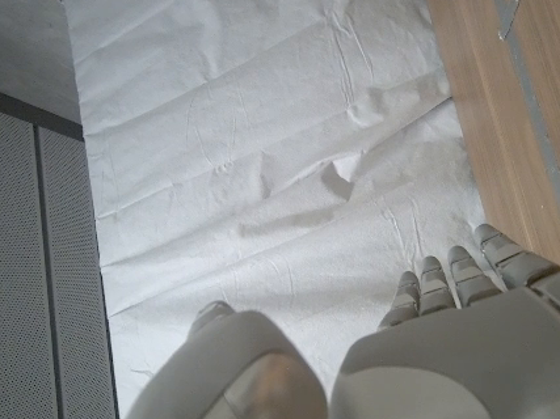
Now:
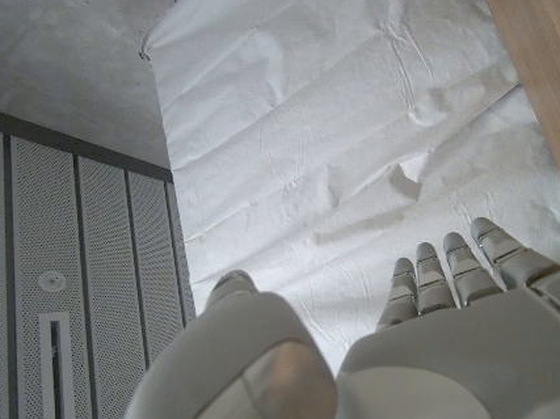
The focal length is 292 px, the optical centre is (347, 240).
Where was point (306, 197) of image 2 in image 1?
[236, 183]
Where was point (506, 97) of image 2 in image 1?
[439, 108]
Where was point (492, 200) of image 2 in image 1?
[417, 208]
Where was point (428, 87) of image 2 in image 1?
[367, 85]
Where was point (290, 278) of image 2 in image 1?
[212, 269]
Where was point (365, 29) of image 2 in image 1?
[309, 13]
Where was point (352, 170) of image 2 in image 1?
[285, 162]
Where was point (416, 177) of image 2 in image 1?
[348, 177]
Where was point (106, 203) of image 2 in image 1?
[7, 161]
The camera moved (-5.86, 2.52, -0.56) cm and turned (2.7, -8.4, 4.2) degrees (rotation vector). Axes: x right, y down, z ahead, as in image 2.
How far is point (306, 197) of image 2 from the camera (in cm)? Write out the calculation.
In image 1: (236, 183)
Lens distortion: small
With the camera's turn undone = (236, 183) rotated by (-2.7, 8.4, -4.2) degrees = (280, 206)
Shift in x = 280 - 306 = -26 px
Pixels from centre = 280 - 347 = -67 px
Depth = (focal length * move right - pixels from centre * move ahead) / shift = (292 * (-5.86) - (-67) * (-0.56)) / (-26) = (-1711.12 - 37.52) / (-26) = -1748.64 / (-26) = 67.3 cm
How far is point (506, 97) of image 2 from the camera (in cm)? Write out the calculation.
In image 1: (439, 108)
Lens distortion: small, but non-square pixels can throw off triangulation
Estimated depth ~ 54.2 cm
